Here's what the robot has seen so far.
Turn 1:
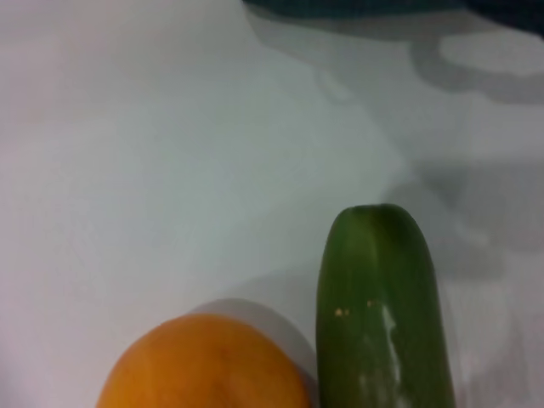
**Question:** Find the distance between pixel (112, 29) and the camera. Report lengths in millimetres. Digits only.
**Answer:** 261

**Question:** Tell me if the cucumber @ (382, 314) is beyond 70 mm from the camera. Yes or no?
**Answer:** Yes.

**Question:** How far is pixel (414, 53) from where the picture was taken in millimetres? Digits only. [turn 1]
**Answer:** 246

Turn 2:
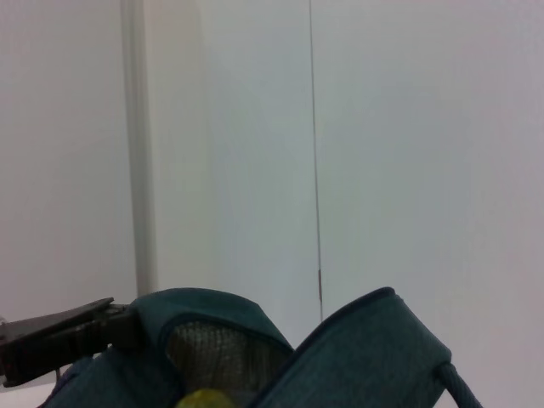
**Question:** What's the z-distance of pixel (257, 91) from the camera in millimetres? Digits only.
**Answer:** 819

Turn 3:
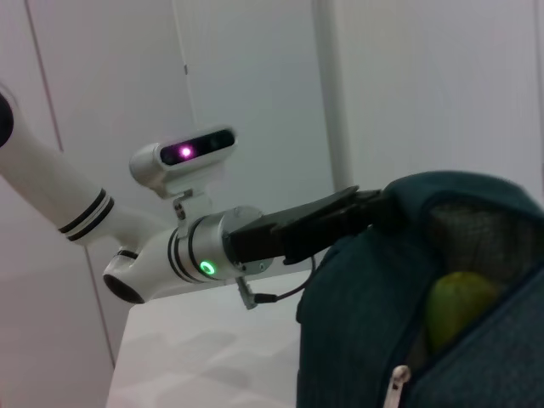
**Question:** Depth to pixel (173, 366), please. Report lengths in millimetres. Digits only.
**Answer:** 592

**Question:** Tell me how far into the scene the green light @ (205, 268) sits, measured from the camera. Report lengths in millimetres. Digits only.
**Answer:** 427

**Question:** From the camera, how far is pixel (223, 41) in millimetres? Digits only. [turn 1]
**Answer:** 255

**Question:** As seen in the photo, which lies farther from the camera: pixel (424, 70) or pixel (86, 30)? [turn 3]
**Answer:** pixel (86, 30)

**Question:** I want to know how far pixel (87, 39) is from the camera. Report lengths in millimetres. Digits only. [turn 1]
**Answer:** 262

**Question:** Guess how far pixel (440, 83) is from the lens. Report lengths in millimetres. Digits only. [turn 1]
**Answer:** 241

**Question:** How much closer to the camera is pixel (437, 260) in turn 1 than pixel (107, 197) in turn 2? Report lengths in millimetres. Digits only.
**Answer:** 1038

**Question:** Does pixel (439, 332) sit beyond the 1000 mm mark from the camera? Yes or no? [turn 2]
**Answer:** No.

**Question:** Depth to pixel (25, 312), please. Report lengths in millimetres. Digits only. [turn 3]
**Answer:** 1443

